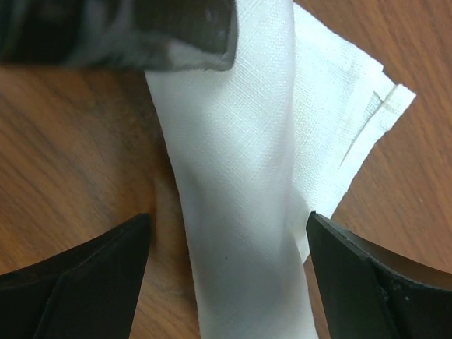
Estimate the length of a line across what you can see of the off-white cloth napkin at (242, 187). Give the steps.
Actual size ≈ 14.3 cm
Opposite edges: (198, 308), (307, 12)
Apparent size = √((307 − 198)² + (308 − 12)²) = 315 px
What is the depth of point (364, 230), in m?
0.164
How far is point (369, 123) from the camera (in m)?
0.149
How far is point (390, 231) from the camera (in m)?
0.166
